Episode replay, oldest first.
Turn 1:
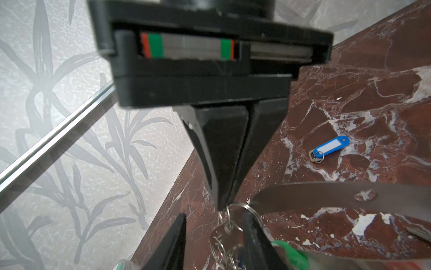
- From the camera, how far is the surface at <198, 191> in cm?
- Somewhere near 43.4 centimetres.
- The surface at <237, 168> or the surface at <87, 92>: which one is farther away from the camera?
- The surface at <87, 92> is deeper.
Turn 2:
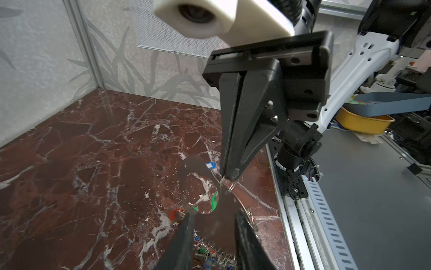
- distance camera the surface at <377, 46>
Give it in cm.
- About 28.9 centimetres.
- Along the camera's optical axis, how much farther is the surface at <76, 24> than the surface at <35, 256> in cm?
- My estimate is 30.7 centimetres.
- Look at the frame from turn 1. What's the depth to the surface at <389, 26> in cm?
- 29.4 centimetres.
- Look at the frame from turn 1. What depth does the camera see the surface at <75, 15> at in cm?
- 54.6 centimetres.
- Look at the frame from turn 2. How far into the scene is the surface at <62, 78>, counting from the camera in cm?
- It's 54.9 centimetres away.
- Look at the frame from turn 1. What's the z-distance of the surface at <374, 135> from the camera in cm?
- Roughly 20.1 centimetres from the viewpoint.
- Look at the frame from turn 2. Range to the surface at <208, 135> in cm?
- Its depth is about 52.2 centimetres.
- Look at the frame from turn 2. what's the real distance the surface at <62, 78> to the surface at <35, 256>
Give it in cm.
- 55.0 centimetres
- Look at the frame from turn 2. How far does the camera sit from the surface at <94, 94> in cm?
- Maybe 61.4 centimetres.
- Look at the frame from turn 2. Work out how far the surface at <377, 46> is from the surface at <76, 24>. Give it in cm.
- That's roughly 88.6 centimetres.
